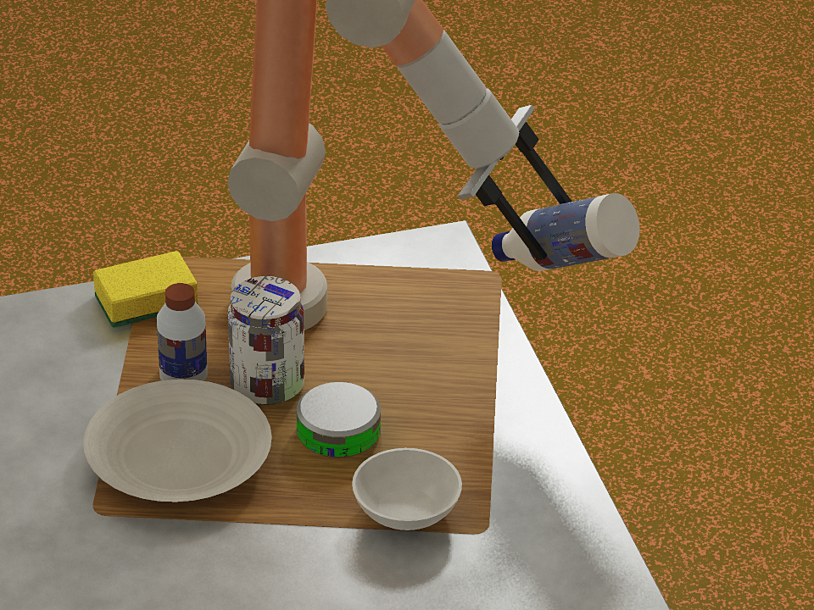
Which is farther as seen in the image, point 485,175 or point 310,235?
point 310,235

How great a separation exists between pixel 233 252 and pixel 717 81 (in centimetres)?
88.6

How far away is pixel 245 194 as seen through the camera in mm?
2829

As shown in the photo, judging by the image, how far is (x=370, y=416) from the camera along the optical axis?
9.088ft

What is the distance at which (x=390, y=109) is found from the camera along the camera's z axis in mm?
4342

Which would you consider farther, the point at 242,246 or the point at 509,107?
the point at 509,107

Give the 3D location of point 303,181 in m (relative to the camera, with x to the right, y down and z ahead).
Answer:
(-0.106, -0.126, 2.817)

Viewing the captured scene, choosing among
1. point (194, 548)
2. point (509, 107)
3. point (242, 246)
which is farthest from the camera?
point (509, 107)

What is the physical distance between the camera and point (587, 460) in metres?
2.78

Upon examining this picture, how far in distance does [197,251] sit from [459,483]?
141.9 cm

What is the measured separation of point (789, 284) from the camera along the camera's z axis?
399.9 centimetres

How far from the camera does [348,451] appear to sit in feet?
9.07

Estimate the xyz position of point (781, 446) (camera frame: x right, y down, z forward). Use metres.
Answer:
(0.503, 0.190, 3.716)

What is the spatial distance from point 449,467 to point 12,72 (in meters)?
1.90

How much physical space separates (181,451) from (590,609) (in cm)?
45.5

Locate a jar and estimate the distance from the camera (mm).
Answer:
(266, 340), 2776 mm

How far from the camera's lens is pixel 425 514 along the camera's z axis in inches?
106.37

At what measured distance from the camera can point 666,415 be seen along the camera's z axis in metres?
3.76
